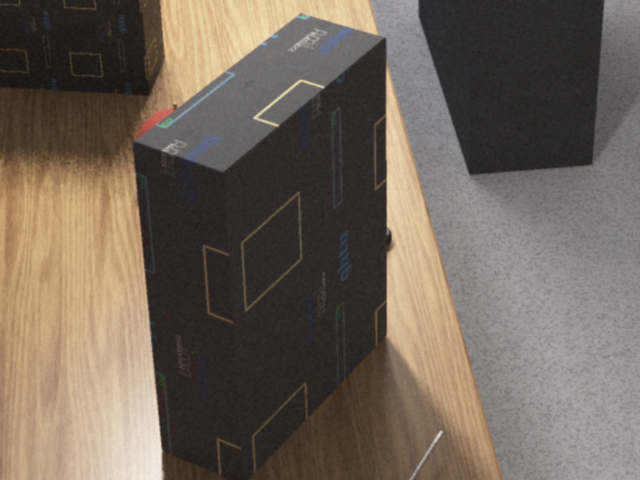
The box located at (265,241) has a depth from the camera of 1.01m.
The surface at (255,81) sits 1.03m from the camera.
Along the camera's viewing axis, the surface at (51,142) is 1.38m out.
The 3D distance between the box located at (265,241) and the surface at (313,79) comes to 0.09m.
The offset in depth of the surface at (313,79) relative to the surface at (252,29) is -0.48m.
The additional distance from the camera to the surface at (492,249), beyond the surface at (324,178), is 1.69m.
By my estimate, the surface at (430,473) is 1.09m from the camera.
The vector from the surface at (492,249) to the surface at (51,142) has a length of 1.44m.
